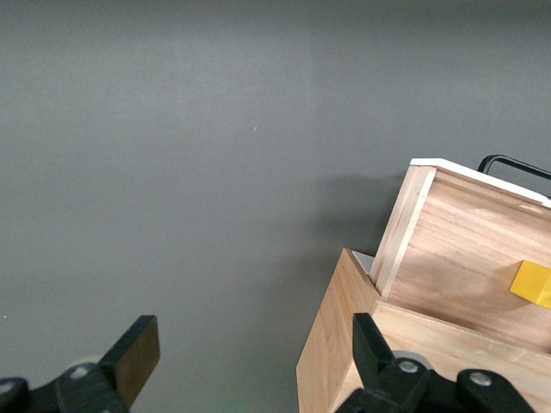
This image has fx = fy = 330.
(1) What depth would a depth sensor at the camera report for the point at (357, 317)? Answer in a sentence.
Solution: The picture puts the point at (357, 317) at a depth of 14.3 centimetres.
(2) what is distance of the point at (286, 83) to the camera
Answer in a sentence.
Solution: The depth of the point at (286, 83) is 53.2 centimetres.
(3) Which one is less deep in the scene, the point at (459, 360) or the point at (58, 285)? Answer in a sentence.
Solution: Of the point at (459, 360) and the point at (58, 285), the camera is closer to the point at (459, 360).
(4) Depth of the point at (312, 178) from the viewer? Answer in a sentence.
Solution: The estimated depth of the point at (312, 178) from the camera is 56.5 centimetres.
(5) Which of the point at (225, 338) and the point at (337, 20) is at the front, depth-wise? Answer in a sentence.
Solution: Looking at the point at (225, 338) and the point at (337, 20), what sits nearer the lens is the point at (337, 20).
(6) How long would a straight line from the point at (225, 338) to the point at (337, 20) be? Answer in a sentence.
Solution: The point at (225, 338) and the point at (337, 20) are 58.3 centimetres apart.
(7) How far is the point at (58, 285) located from the point at (286, 83)? Answer in a sentence.
Solution: The point at (58, 285) and the point at (286, 83) sit about 54.5 centimetres from each other.
